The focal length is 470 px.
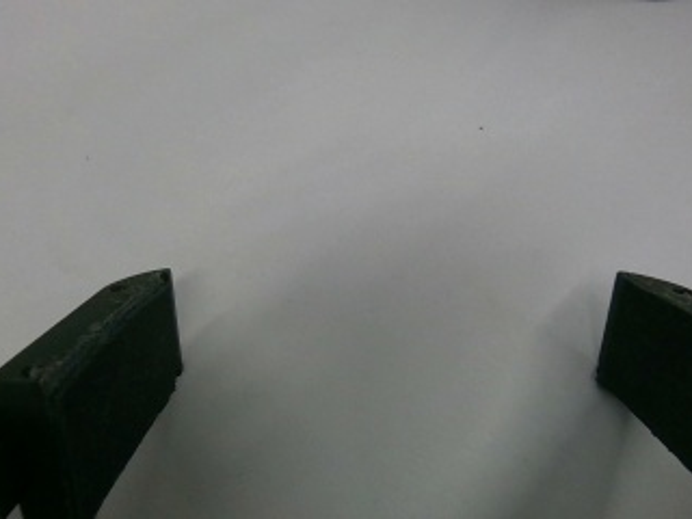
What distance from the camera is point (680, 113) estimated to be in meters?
0.135

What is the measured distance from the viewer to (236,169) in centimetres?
12.5

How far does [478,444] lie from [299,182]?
76 millimetres

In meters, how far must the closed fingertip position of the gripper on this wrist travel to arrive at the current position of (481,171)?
0.042

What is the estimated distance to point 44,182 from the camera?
0.124 metres

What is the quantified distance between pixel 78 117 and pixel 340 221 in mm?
82

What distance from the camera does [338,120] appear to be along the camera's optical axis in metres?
0.133

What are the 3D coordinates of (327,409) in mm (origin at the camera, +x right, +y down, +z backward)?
(-4, 32, -99)

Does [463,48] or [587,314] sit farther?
[463,48]

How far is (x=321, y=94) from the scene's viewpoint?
0.450 ft

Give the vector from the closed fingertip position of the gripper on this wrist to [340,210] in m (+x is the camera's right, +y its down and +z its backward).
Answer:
(-0.012, -0.020, -0.006)

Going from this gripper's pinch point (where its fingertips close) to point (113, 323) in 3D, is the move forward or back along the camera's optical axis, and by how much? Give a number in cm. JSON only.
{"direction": "back", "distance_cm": 4.6}

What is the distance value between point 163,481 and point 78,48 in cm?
13.1

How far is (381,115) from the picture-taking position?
0.439 feet

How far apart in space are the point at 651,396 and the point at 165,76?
0.146 metres

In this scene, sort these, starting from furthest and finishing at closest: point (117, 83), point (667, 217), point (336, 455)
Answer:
point (117, 83) > point (667, 217) > point (336, 455)

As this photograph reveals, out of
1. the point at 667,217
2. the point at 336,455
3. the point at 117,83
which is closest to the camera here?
the point at 336,455

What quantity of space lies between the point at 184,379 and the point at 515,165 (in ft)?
0.324

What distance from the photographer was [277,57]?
0.144m

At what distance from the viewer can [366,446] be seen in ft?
0.313

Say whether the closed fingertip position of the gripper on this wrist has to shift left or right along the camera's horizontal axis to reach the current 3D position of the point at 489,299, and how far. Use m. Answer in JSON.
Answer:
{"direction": "right", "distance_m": 0.023}

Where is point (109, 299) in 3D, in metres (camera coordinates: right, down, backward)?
(-0.037, 0.006, -0.074)

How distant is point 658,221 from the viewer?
11.9 centimetres

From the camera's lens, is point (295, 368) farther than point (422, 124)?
No

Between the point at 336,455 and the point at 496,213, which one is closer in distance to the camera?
the point at 336,455

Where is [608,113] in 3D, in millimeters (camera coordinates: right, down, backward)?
(76, -42, -135)

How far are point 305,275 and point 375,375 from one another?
0.028 meters
